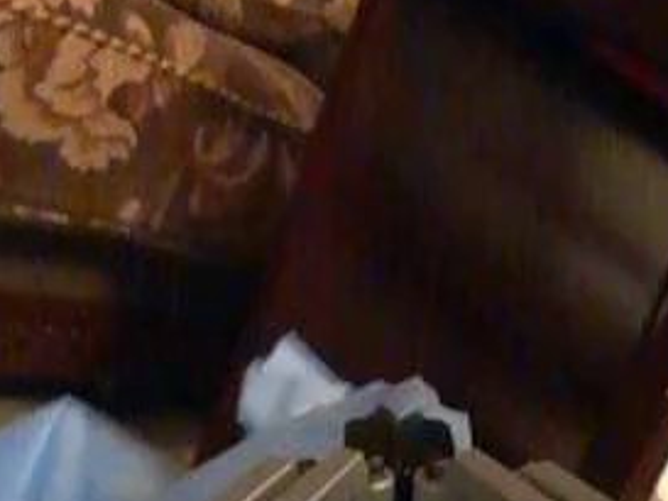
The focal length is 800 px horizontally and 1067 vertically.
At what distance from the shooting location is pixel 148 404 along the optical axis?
1227mm

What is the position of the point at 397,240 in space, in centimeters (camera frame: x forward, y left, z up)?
(76.2, -6.1, 0.8)

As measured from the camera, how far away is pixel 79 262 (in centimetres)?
106.1

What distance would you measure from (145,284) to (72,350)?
0.120m

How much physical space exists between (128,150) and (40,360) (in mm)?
264

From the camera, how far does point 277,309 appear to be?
2.523 ft

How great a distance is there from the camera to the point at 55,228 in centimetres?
91.0

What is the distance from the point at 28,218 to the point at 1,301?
6.53 inches

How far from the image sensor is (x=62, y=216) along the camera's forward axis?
0.908 meters

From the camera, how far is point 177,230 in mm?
1035

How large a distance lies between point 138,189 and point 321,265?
0.313 m

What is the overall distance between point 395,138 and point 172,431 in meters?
0.642

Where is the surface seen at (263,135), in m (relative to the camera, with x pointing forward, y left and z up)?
(1.113, 0.099, 0.122)

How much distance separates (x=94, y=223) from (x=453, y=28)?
1.531ft

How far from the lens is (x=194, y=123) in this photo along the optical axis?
1019 millimetres

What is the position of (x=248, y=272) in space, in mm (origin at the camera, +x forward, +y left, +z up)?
(1265, 134, -24)

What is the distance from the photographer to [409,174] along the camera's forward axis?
2.493 ft

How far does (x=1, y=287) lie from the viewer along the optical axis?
3.296ft
